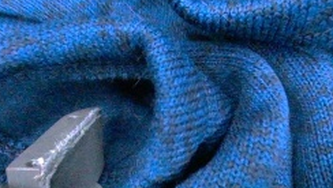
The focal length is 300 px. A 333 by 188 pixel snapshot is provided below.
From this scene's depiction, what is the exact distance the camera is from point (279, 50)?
84 mm

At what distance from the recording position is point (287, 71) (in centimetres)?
8.3

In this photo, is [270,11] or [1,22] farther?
[1,22]

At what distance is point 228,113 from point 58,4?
7.1 cm

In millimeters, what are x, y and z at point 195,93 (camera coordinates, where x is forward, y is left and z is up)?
(83, -8, 0)

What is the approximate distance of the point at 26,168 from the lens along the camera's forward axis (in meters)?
0.064

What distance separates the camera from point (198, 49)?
0.088 metres

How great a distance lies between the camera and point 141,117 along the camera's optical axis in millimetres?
95

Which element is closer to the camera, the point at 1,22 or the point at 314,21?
the point at 314,21

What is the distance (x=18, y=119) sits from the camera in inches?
3.91

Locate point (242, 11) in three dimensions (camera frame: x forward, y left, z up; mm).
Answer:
(79, -20, 22)

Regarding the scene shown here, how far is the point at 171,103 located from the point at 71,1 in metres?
0.058

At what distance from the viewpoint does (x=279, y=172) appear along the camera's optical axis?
8.3cm

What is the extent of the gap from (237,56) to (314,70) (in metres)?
0.022

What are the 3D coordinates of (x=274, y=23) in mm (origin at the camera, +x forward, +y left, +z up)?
(77, -29, 19)

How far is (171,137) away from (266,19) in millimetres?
41

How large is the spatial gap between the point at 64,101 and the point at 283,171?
0.233 feet

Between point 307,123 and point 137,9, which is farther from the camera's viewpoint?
point 137,9

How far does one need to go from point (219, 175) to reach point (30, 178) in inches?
1.86

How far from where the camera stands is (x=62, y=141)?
0.245 ft

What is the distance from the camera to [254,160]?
8.2 cm
